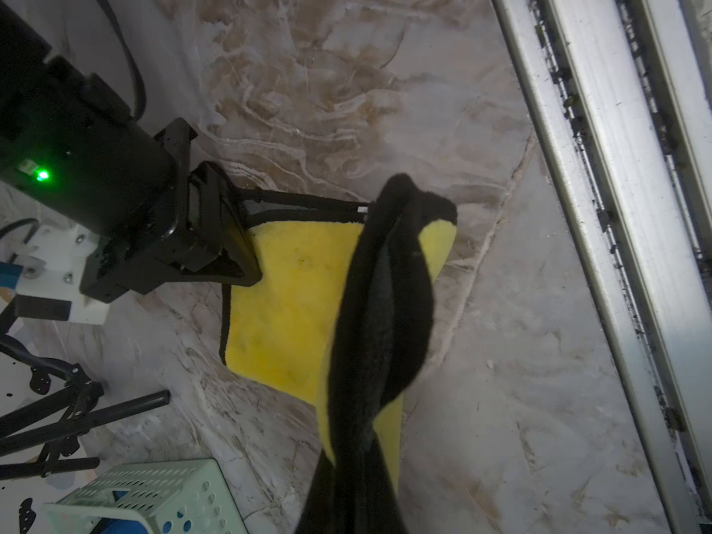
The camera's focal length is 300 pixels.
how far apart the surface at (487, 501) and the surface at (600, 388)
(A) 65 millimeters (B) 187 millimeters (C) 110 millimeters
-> (C) 110 millimeters
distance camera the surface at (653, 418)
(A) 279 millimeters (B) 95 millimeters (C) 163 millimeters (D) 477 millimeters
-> (C) 163 millimeters
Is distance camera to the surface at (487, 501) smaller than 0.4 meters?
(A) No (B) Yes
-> (B) Yes
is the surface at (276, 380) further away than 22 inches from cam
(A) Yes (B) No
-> (B) No
